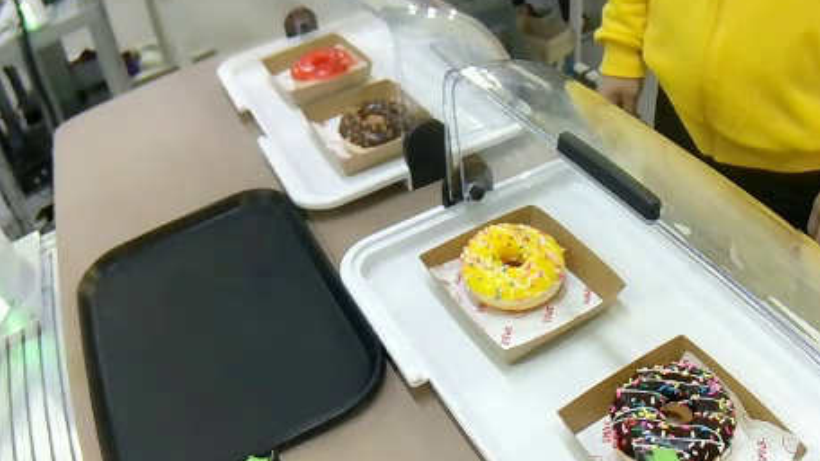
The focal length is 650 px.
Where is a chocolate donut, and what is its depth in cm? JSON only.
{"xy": [380, 121], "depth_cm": 77.0}
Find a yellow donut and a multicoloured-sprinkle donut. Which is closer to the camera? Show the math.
Yellow donut: at (511, 262), depth ~ 58.2 cm
Multicoloured-sprinkle donut: at (675, 406), depth ~ 45.0 cm
Compare the depths: 45.0 < 58.2
Closer: multicoloured-sprinkle donut
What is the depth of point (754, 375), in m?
0.516
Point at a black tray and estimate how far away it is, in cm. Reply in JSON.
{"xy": [227, 343], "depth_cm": 56.5}
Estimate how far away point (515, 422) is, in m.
0.494
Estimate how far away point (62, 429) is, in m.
0.623
